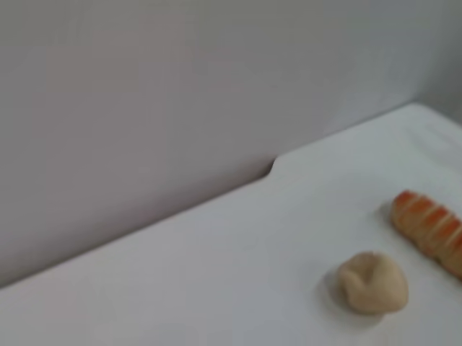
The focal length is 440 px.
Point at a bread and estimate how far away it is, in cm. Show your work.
Position in the image: (432, 230)
Endpoints: (419, 250), (448, 210)
Apparent span = √((448 − 419)² + (250 − 210)²) = 49 px
True span ≈ 5.2 cm
Depth = focal length × true span / apparent span = 440 × 5.2 / 49 = 46.7 cm
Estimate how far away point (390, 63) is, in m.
0.630
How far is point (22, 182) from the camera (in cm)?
33.0
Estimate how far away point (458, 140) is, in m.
0.703
